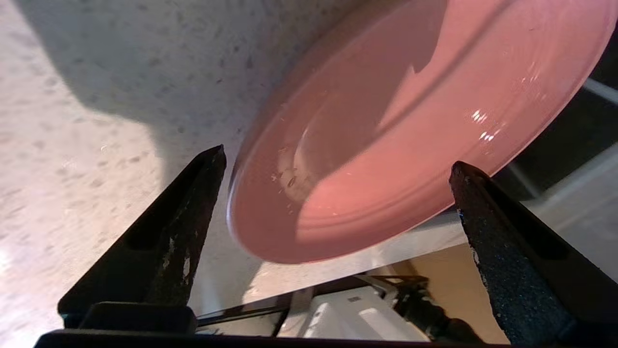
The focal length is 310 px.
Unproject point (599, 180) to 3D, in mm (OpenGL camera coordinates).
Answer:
(593, -2, -642)

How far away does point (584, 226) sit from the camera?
2.210 feet

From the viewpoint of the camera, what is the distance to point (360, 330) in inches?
21.31

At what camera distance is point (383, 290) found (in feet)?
2.287

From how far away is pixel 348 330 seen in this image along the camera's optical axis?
539mm

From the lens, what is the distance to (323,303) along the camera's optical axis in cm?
56.1

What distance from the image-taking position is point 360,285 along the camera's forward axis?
0.671 meters

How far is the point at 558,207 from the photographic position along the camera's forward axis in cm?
69.7

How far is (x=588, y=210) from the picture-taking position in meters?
0.663

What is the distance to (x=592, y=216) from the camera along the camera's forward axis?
661 millimetres
